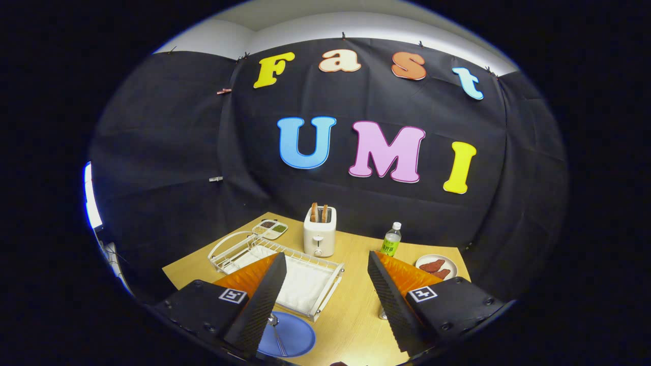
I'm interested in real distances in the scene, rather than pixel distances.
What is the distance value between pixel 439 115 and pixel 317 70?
67.8 cm

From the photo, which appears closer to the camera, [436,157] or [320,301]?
[320,301]

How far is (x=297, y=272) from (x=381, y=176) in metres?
0.598

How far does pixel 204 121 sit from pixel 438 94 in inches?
52.60

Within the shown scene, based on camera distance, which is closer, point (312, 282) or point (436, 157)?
point (312, 282)

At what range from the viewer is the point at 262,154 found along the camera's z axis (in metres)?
0.892

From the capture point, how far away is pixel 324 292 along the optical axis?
0.360m

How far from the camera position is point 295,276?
19.06 inches

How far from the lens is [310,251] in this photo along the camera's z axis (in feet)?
1.991

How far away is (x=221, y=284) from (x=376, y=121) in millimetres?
811

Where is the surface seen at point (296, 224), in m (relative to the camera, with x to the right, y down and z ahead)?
(-0.177, 0.208, 0.840)

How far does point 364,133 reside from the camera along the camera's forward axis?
0.727m

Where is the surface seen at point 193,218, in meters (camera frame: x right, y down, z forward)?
(-0.832, 0.202, 0.737)

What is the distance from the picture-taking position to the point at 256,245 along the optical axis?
0.613m

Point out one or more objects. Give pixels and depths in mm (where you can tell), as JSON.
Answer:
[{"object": "white toaster", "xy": [319, 234], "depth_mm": 575}, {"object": "white wire dish rack", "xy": [303, 283]}, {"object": "wooden table", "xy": [350, 310], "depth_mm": 359}, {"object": "green-labelled bottle", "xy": [391, 239], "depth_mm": 540}, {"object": "metal spoon", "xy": [277, 333]}]

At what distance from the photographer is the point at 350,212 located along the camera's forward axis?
863 mm

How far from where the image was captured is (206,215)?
82.8 cm

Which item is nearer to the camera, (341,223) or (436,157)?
(436,157)
